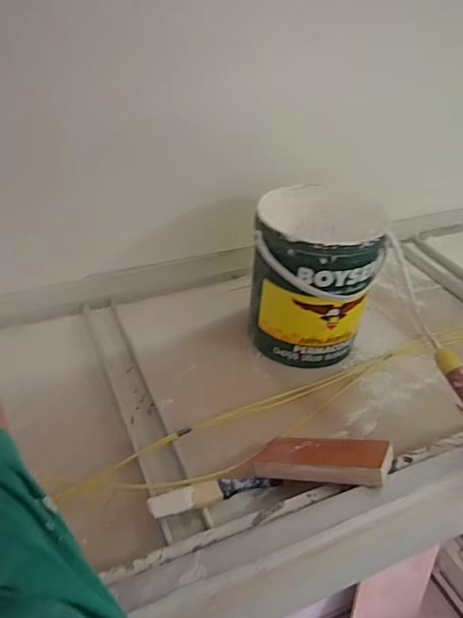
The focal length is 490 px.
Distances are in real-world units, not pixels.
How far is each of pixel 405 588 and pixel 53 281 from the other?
1.914 meters

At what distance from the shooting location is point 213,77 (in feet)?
2.161

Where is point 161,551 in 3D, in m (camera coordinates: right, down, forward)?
(-0.063, 0.218, 0.420)

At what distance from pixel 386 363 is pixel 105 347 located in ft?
1.328

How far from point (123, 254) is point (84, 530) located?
412mm

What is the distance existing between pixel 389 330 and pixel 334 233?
18.2cm

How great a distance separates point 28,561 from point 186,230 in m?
0.588

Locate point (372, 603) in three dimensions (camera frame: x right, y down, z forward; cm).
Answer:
(55.7, 116.4, 184.7)

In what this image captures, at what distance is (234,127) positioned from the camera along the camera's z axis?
695mm

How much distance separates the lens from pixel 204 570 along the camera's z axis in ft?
1.269

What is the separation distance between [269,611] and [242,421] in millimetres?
248

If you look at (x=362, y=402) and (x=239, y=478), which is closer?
(x=239, y=478)

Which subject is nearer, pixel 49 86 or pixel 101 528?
pixel 101 528

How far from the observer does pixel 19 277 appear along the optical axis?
684 mm

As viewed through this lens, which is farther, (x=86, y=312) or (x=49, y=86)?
(x=86, y=312)

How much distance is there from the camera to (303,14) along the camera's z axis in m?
0.614

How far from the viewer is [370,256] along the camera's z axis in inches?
23.42

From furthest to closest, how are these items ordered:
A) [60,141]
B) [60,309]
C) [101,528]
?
[60,309] → [60,141] → [101,528]

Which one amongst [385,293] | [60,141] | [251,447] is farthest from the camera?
[385,293]

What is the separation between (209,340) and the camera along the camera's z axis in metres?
0.718

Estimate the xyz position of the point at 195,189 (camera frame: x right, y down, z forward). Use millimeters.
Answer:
(-54, -175, 733)

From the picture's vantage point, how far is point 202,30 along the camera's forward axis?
628 millimetres

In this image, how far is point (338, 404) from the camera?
2.080ft
